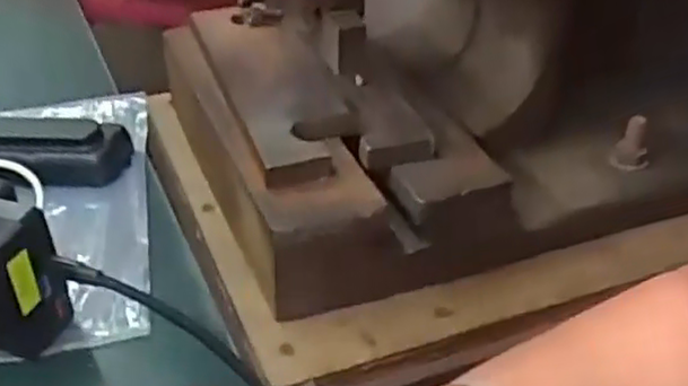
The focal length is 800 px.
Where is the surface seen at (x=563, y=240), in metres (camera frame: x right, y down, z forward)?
(0.120, 0.027, 0.451)

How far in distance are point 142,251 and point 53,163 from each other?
0.11 metres

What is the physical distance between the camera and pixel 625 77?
1.668ft

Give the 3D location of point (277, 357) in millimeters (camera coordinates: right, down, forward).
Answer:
(-33, 80, 385)

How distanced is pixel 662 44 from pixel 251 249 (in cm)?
27.5

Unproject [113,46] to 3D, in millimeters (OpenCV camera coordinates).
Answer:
(-297, -188, 1013)

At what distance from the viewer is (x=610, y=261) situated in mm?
446

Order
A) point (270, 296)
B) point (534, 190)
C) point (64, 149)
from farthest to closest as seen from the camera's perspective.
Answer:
point (64, 149) > point (534, 190) > point (270, 296)

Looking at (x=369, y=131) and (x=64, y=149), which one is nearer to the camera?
(x=369, y=131)

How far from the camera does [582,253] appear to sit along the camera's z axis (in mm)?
451

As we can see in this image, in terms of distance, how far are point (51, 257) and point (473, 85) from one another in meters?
0.26

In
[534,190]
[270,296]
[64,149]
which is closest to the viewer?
[270,296]

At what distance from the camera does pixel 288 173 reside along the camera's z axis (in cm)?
39.4

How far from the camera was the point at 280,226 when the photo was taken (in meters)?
0.37

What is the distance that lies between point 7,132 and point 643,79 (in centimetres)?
40.1

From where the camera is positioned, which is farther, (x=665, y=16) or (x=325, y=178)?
(x=665, y=16)

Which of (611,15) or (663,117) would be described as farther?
(663,117)

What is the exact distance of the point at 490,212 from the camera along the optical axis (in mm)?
412

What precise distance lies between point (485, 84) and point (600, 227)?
0.10 m

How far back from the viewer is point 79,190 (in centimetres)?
48.5

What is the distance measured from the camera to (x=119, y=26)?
1.01m

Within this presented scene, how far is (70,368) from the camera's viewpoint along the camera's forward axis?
1.221 ft

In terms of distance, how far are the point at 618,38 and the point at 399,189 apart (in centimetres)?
17.5
